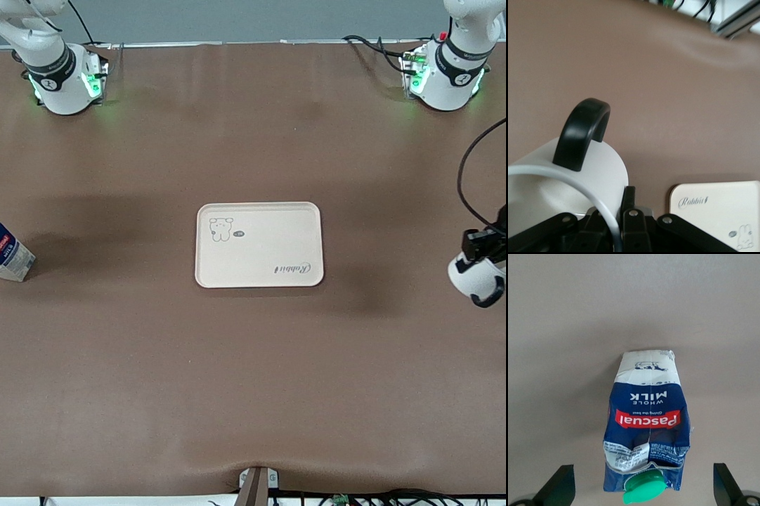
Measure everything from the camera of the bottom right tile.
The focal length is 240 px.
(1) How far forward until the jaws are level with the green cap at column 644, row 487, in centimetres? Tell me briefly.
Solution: Close to 1.1 centimeters.
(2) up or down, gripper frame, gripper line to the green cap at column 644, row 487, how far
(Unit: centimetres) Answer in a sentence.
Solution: Nudge it 2.1 centimeters down.
